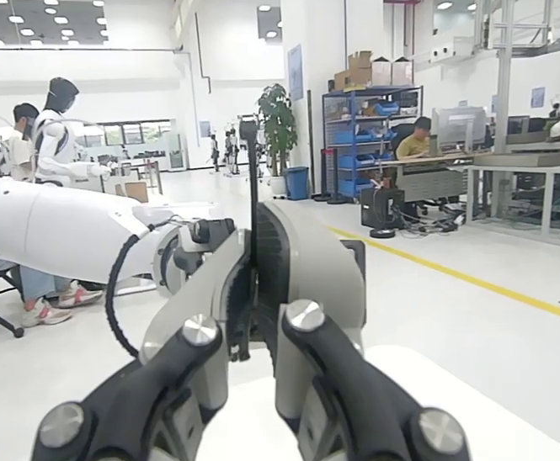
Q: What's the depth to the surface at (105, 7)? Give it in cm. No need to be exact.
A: 642 cm
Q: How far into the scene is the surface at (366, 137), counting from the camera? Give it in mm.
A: 5178 mm
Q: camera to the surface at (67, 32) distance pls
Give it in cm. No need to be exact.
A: 632 cm
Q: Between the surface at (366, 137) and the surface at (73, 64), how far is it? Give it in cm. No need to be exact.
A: 530 cm
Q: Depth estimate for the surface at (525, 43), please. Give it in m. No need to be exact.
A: 4.21 m
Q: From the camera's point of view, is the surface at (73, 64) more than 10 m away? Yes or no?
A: no
